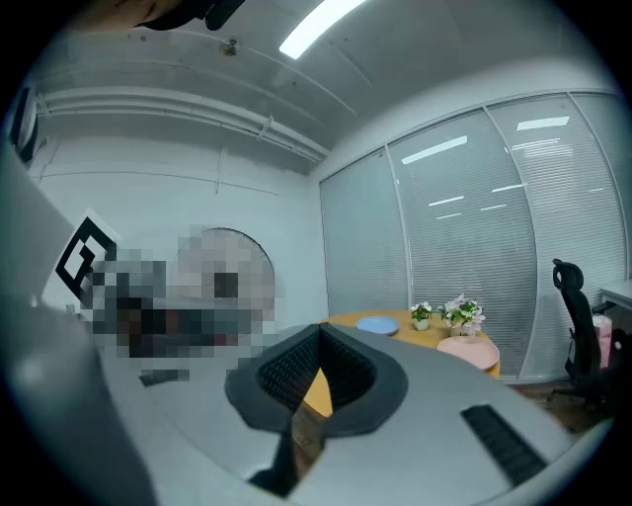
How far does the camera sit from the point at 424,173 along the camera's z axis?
1109mm

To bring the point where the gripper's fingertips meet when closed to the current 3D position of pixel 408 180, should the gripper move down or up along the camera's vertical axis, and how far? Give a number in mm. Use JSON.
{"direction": "up", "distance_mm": 739}

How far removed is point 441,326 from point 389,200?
47.15 inches

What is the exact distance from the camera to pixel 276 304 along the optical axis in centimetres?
162.1

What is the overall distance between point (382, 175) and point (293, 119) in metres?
1.780

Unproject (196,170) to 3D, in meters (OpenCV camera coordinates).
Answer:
(-1.449, -0.959, 1.331)

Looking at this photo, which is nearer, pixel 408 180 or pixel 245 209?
pixel 408 180

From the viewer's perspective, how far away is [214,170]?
1460 mm

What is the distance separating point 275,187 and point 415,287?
2026 millimetres

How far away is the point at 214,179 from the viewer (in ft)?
4.761

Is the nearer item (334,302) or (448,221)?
(448,221)

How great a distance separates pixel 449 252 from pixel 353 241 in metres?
0.995

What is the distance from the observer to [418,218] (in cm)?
118.1

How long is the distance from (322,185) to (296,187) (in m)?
0.385

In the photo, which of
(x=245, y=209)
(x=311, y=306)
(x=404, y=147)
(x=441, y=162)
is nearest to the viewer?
(x=441, y=162)

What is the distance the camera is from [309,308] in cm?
184.4

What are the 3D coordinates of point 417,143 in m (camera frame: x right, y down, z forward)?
(0.959, -1.058, 1.114)

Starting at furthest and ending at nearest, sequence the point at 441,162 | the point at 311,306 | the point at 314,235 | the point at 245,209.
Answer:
the point at 314,235
the point at 311,306
the point at 245,209
the point at 441,162

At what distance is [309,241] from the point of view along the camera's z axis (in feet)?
6.683

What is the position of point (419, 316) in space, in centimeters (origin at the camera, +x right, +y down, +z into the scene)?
(52.7, 34.2, 66.5)

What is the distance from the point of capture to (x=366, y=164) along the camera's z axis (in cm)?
155.8

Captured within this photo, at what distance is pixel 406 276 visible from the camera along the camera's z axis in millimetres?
1254

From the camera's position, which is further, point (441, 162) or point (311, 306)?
point (311, 306)

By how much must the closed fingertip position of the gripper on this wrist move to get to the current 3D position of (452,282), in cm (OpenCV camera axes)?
(108.1, 19.0, 84.5)

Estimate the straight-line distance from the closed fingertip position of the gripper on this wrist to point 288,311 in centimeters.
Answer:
174.4

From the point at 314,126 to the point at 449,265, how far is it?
2779 mm

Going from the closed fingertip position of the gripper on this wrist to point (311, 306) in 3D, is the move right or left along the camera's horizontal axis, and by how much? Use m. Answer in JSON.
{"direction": "left", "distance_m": 0.092}
